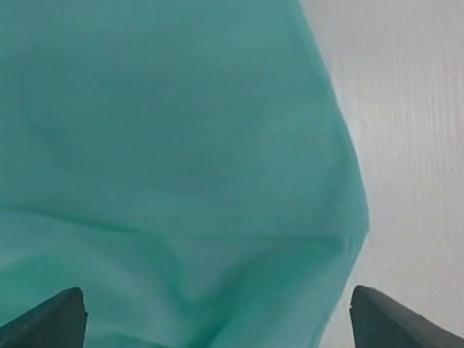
20cm forward along the gripper axis — would that still leave it short of the teal cloth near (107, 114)?
Answer: No.
Is the teal cloth further left than the gripper is?
Answer: Yes.
